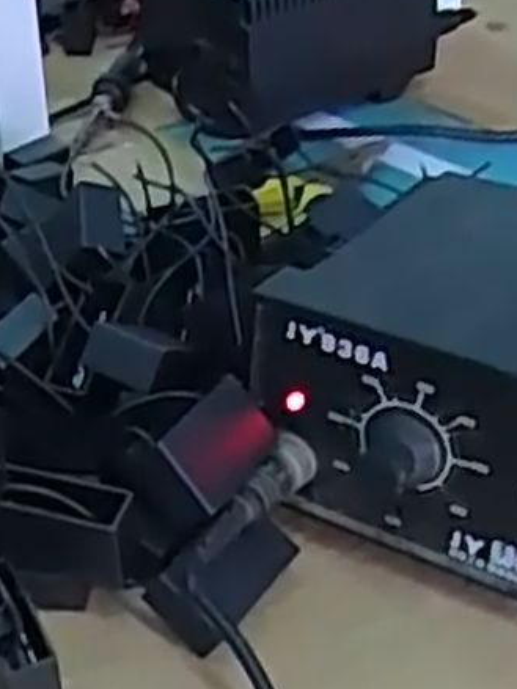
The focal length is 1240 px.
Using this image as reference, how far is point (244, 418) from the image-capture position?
41.8cm

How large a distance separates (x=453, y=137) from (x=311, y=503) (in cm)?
33.4

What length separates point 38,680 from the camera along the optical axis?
0.36 meters

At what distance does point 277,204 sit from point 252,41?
10.7 cm

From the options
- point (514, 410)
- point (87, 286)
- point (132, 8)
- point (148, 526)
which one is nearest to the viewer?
point (514, 410)

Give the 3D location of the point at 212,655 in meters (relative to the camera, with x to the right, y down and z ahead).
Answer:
(-0.015, 0.099, 0.391)

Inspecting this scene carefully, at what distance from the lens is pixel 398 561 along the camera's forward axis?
0.42 metres

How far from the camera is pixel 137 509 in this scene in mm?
408

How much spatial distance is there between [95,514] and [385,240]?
141mm

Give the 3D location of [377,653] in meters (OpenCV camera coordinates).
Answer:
(0.038, 0.098, 0.393)

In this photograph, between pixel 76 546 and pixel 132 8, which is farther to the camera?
pixel 132 8

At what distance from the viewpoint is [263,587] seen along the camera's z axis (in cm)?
40.0

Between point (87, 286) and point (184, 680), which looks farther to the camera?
point (87, 286)

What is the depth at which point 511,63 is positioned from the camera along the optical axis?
0.83 m

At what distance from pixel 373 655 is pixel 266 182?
0.30 meters

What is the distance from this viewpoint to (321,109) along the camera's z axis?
735 millimetres

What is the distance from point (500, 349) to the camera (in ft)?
1.21

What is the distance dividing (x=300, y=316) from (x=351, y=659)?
110mm

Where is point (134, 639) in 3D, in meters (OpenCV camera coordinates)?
(-0.040, 0.096, 0.400)

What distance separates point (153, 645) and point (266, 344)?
0.10 meters

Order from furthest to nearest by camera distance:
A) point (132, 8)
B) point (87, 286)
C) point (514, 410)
point (132, 8), point (87, 286), point (514, 410)

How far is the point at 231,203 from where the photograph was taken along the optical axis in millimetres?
520
